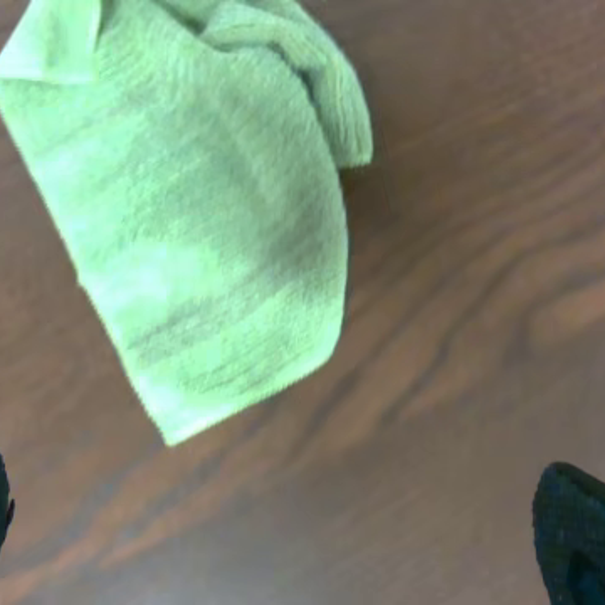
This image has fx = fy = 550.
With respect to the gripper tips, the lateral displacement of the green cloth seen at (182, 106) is 47 millimetres to the left.
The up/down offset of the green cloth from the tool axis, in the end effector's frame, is 45 millimetres up.
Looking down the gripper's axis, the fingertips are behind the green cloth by 233 millimetres.
